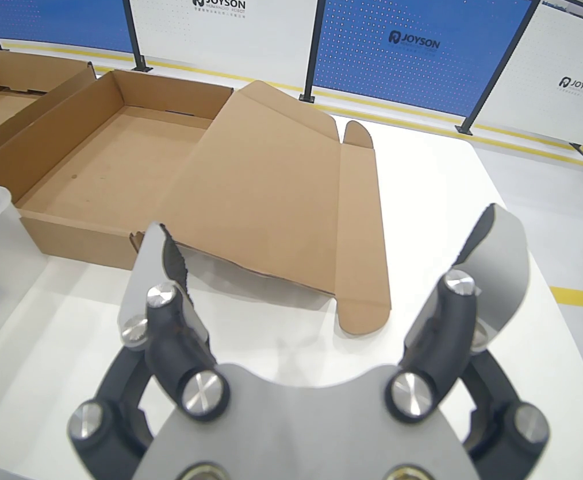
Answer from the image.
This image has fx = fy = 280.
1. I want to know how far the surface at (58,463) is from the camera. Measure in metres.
Approx. 0.210 metres
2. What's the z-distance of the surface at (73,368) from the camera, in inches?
Approx. 9.8 inches
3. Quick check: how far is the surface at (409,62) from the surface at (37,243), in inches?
Approx. 98.8 inches
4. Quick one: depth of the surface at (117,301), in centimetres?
Approx. 28.7 centimetres
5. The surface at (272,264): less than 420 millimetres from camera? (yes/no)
Yes
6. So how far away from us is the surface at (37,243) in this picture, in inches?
Approx. 11.7 inches
